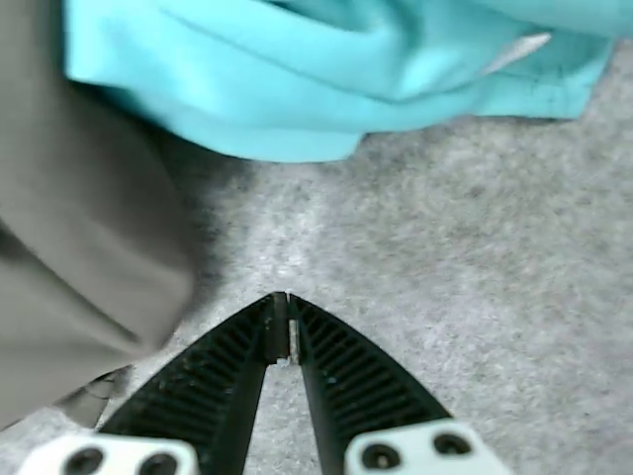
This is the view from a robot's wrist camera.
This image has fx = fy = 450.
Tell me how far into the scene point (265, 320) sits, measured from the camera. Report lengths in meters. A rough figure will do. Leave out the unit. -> 0.12
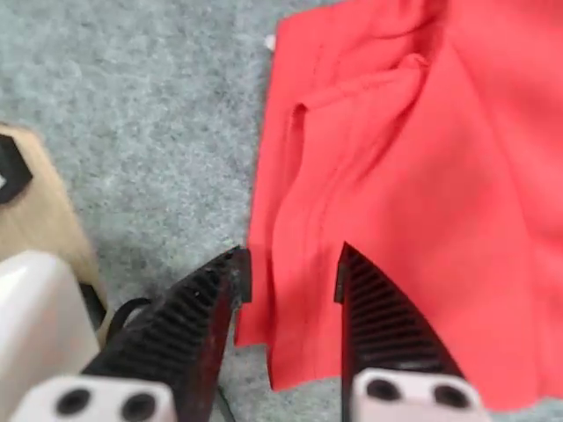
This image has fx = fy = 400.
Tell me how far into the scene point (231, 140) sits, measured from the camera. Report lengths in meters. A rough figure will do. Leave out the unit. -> 0.12
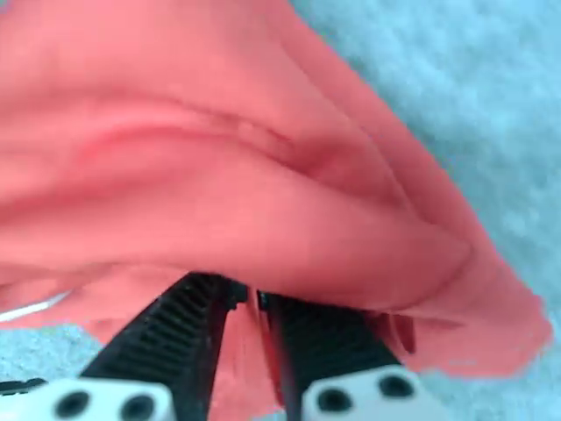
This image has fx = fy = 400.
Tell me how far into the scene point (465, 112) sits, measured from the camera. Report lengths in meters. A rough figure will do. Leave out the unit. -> 0.11
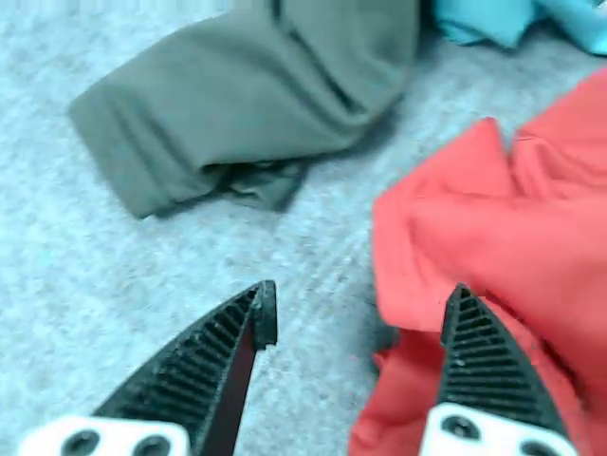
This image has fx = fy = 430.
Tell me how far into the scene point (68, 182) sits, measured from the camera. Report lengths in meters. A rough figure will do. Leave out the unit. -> 0.20
